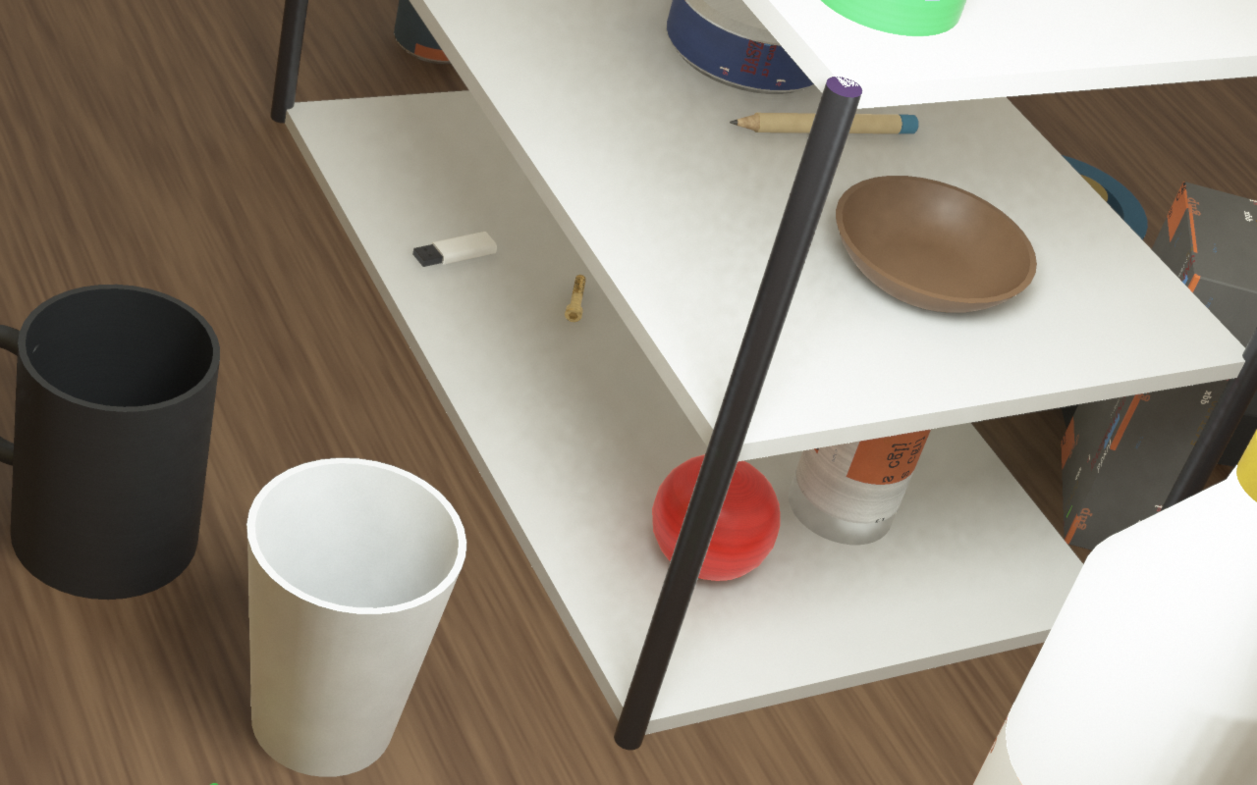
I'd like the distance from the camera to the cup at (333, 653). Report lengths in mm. 808
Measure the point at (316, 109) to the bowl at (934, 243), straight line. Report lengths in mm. 437
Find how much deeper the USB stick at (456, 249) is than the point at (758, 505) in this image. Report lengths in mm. 172
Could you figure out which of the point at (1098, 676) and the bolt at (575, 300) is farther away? bolt at (575, 300)
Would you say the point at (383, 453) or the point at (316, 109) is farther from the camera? point at (316, 109)
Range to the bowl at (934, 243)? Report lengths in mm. 945
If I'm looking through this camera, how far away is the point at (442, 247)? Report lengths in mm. 1137
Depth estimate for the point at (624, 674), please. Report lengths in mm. 938
